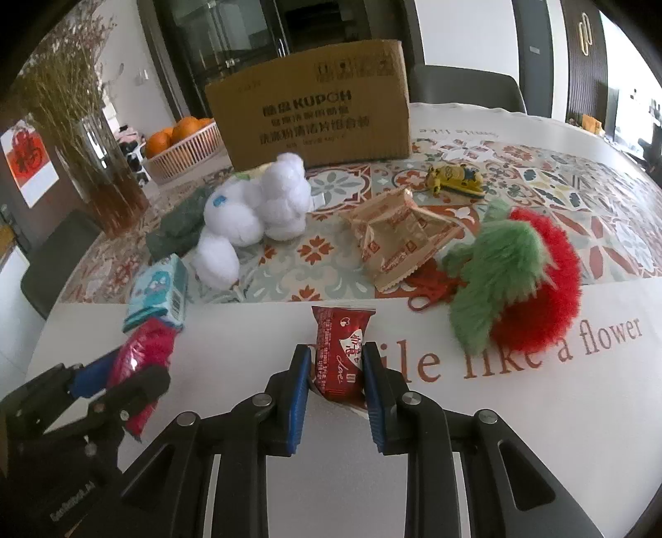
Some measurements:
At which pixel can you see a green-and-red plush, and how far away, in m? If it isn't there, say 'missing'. (513, 277), 0.090 meters
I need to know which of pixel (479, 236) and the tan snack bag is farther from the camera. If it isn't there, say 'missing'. The tan snack bag.
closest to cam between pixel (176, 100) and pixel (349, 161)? Pixel (349, 161).
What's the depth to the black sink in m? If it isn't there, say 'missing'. missing
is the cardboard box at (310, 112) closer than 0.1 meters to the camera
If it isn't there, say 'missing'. No.
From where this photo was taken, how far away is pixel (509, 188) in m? ~0.210 meters.
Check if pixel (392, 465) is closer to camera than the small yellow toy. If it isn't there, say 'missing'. Yes.
